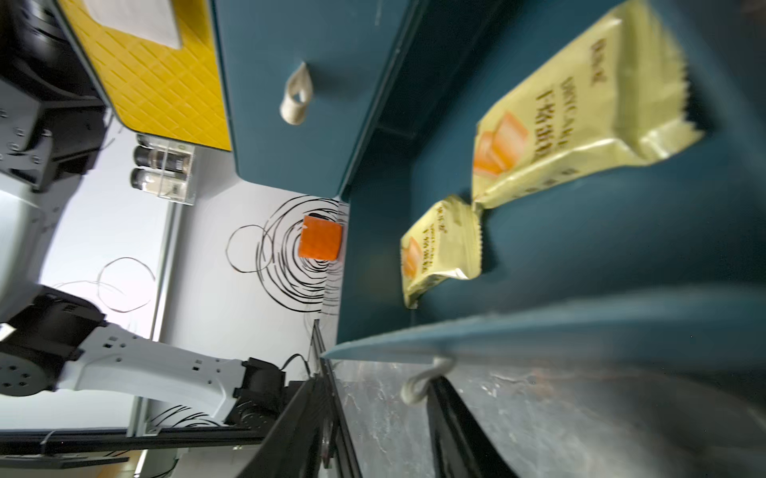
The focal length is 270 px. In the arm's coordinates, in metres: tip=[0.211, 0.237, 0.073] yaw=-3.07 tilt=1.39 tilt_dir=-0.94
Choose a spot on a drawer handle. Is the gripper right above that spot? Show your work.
Drawer handle: at (299, 87)
Where the gripper would land: (529, 394)
Gap right in the image ≈ 0.027 m (measured parallel to the ground, though from here the point appears left of the landing spot)
Gap up in the image ≈ 0.105 m
Image right, in the arm's axes = (cos(yaw), sin(yaw)) = (cos(-3.07), sin(-3.07)) = (-0.997, -0.072)
Image up, in the arm's axes = (-sin(yaw), cos(yaw)) = (0.072, -0.997)
Move = gap right × image right + gap up × image up = 0.027 × (-0.997, -0.072) + 0.105 × (0.072, -0.997) = (-0.019, -0.107) m
Target = tip + move = (0.211, 0.237) + (-0.019, -0.107) = (0.192, 0.130) m
Length of the move = √((-0.019)² + (-0.107)²) = 0.109 m
Lined up (within 0.02 m)? 0.109 ≥ 0.02, so no
